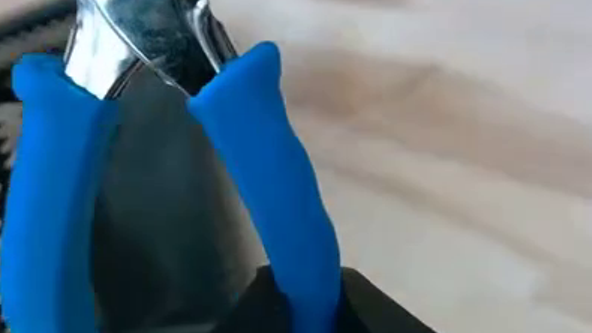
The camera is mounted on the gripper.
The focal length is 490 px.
the spot at column 457, row 302 camera depth: 20 cm
d(the spot at column 457, row 302, the spot at column 99, row 77): 17 cm
lens-to-spot at column 149, row 41 distance: 8 cm
